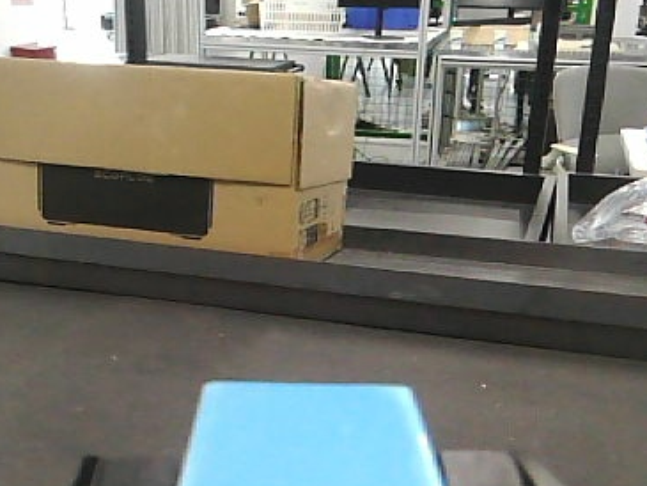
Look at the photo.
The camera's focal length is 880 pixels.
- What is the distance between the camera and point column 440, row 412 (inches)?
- about 33.5 in
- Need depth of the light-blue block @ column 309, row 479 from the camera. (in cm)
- about 9.7 cm
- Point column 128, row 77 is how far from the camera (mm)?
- about 1060 mm
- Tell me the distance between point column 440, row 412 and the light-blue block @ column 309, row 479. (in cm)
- about 77.4 cm
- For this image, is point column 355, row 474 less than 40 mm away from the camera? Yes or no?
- no
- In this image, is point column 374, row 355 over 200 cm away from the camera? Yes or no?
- no
